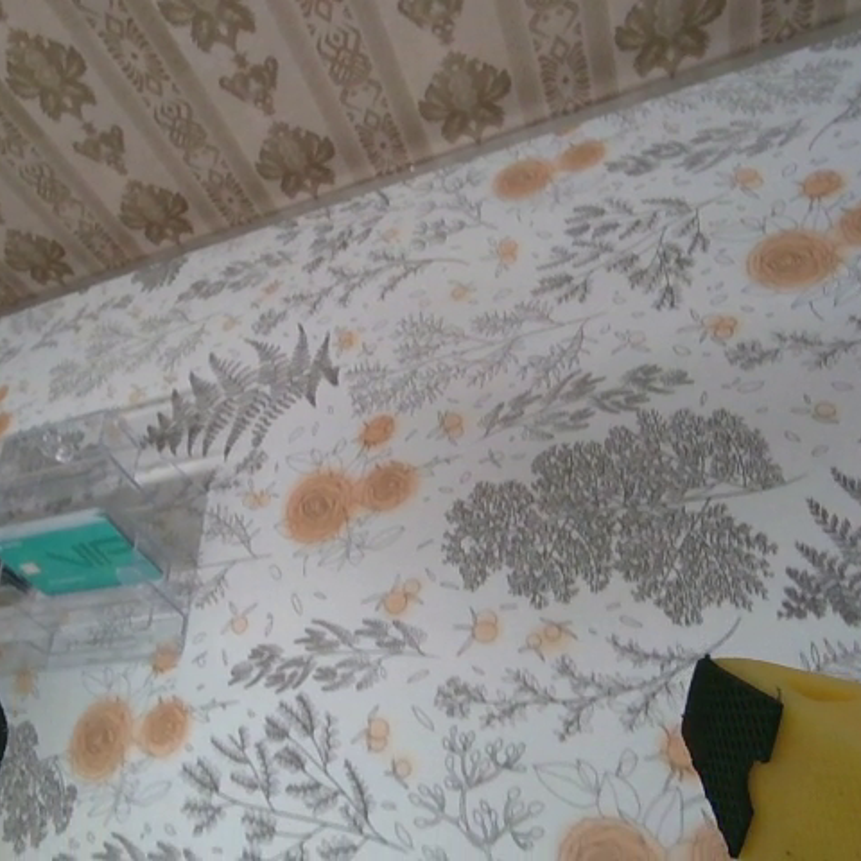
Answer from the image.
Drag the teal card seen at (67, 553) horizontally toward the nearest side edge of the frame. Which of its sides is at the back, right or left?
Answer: right
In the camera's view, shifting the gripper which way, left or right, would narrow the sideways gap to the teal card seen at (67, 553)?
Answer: left
